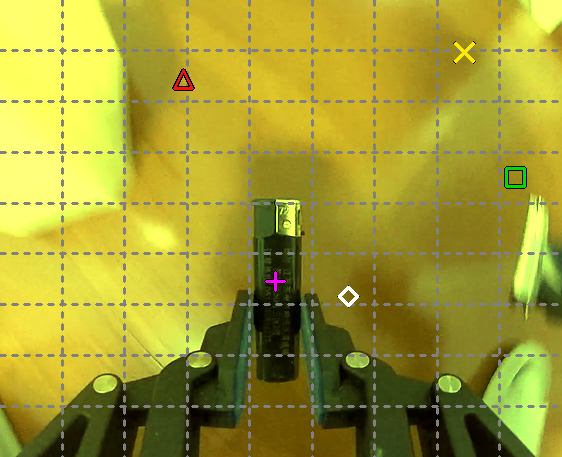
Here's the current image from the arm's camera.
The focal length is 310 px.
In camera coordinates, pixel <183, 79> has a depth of 24 cm.
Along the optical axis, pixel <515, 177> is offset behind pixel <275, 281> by 13 cm.
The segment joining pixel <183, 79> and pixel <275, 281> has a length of 21 cm.
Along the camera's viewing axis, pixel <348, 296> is 22 cm out.
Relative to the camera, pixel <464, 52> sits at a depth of 29 cm.
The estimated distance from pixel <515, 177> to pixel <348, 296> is 23 cm.
